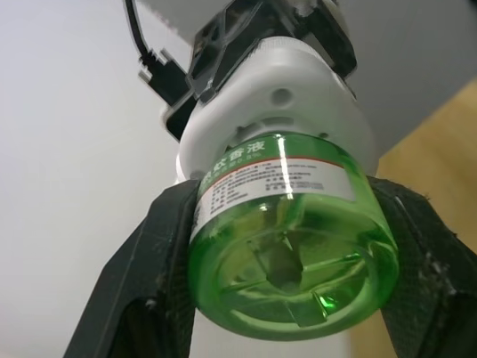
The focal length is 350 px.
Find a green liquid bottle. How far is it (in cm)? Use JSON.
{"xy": [301, 280], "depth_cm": 7.3}
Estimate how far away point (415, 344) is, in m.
0.066
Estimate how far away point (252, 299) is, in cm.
7.4
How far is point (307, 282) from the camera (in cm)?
7.4
